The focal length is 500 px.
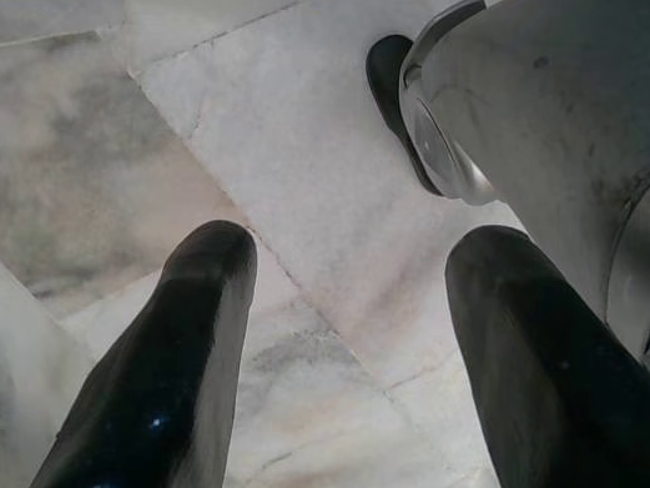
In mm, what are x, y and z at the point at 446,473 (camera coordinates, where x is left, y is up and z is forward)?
(-169, -320, 710)

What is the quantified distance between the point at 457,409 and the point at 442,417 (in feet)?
0.074

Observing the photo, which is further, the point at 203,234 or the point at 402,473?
the point at 402,473

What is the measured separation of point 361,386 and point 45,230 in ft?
1.467

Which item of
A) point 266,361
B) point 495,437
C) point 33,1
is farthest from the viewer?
point 266,361

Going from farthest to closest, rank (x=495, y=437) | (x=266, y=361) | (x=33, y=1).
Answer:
1. (x=266, y=361)
2. (x=33, y=1)
3. (x=495, y=437)

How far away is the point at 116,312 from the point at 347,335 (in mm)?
299

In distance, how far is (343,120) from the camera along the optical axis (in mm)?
572

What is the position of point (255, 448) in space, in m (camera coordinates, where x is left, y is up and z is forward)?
(0.097, -0.285, 0.704)

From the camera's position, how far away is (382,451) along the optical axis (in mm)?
700

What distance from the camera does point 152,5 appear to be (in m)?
0.531

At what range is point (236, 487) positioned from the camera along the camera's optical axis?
2.384ft

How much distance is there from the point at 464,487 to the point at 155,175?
1.954 ft

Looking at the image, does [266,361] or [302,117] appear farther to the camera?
[266,361]

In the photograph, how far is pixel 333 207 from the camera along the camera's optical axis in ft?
1.972

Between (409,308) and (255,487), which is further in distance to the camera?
(255,487)

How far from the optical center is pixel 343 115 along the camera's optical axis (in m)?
0.570

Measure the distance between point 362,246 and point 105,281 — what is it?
0.327 metres

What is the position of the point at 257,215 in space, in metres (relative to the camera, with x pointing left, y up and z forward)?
(0.081, 0.035, 0.604)

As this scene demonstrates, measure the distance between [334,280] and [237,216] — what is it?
0.143 metres

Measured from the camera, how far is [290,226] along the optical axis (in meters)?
0.608

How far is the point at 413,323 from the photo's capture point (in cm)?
64.0

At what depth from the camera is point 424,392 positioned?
669 mm
